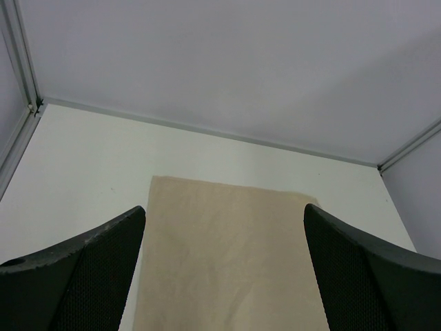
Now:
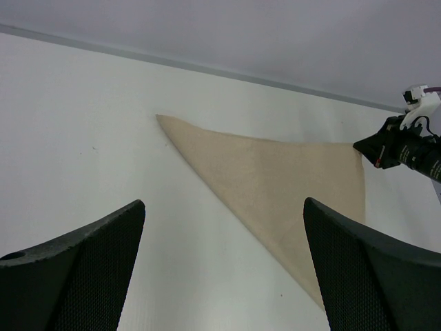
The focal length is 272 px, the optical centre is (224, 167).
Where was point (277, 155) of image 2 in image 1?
[263, 200]
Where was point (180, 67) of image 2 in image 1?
[185, 129]
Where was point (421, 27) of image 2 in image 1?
[372, 100]
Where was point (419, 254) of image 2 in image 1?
on the gripper
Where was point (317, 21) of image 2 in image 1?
[291, 96]
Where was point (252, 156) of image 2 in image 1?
[242, 200]
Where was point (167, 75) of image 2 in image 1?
[174, 136]
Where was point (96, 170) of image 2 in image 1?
[114, 208]
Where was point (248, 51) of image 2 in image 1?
[239, 118]
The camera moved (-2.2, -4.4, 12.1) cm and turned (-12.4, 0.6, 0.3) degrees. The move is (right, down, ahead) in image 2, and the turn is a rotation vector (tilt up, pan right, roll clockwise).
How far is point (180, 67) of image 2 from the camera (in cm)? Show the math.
Match in image 1: (185, 129)
Lens distortion: small
Without the rotation = (185, 129) rotated by (12.4, -0.6, -0.3) degrees = (179, 66)
Disparity in x = 179 - 180 = -1 px, too small to triangulate
Depth by eye ≈ 62.7 cm
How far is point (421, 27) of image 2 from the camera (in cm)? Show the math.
Match in image 1: (372, 100)
Lens distortion: small
Without the rotation = (372, 100) rotated by (12.4, -0.6, -0.3) degrees = (380, 33)
Disparity in x = 380 - 421 = -41 px
Pixels from centre = 380 - 224 = 156 px
Depth = (focal length · move right - pixels from centre · move ahead) / disparity = (272 · (-2.2) - 156 · 12.1) / (-41) = (-598.4 - 1887.6) / (-41) = -2486 / (-41) = 60.6 cm
